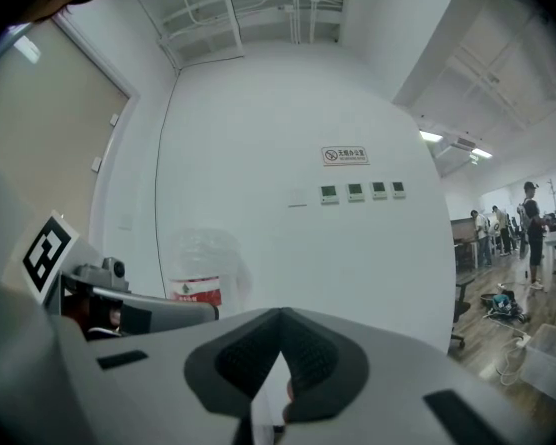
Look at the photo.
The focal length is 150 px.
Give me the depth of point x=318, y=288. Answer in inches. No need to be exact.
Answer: 24
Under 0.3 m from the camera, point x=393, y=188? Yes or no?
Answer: no
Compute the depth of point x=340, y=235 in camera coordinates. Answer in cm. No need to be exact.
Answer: 64
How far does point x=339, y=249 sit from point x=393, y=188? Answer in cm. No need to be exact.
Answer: 45
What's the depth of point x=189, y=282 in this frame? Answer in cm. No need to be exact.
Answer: 40
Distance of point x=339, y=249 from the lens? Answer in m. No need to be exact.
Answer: 0.63
